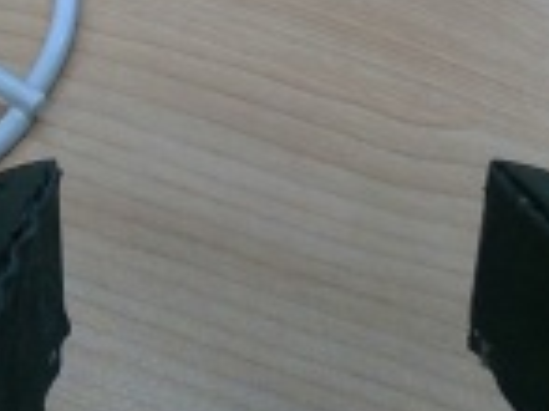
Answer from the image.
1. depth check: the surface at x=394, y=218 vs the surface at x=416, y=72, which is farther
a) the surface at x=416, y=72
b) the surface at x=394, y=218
a) the surface at x=416, y=72
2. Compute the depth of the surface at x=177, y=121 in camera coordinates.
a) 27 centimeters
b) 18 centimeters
b) 18 centimeters
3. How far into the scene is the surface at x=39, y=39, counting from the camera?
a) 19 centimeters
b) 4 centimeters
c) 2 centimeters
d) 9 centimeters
a) 19 centimeters
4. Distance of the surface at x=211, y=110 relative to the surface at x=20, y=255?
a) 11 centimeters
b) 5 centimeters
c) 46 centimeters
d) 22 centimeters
a) 11 centimeters
